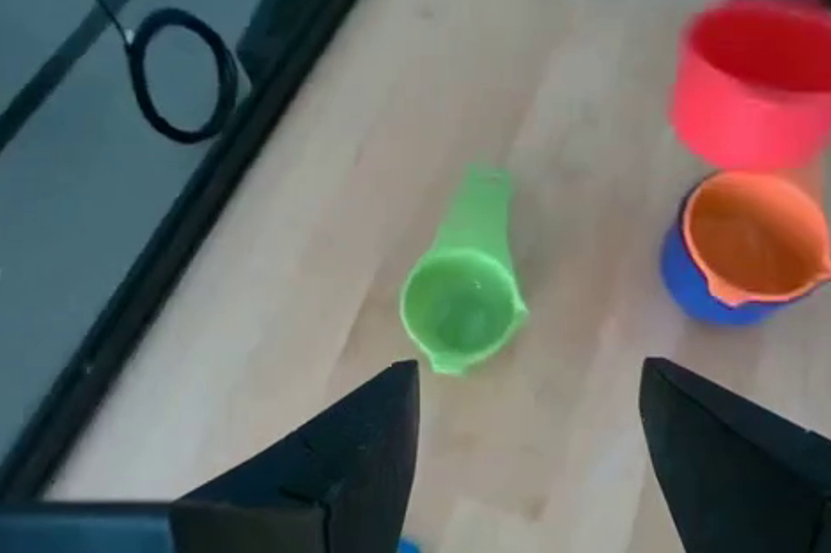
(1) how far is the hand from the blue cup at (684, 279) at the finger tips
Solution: approx. 24.2 cm
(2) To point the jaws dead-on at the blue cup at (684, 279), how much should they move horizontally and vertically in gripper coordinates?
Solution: 10.5 cm right, 4.7 cm down
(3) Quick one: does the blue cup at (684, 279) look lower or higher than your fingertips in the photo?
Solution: higher
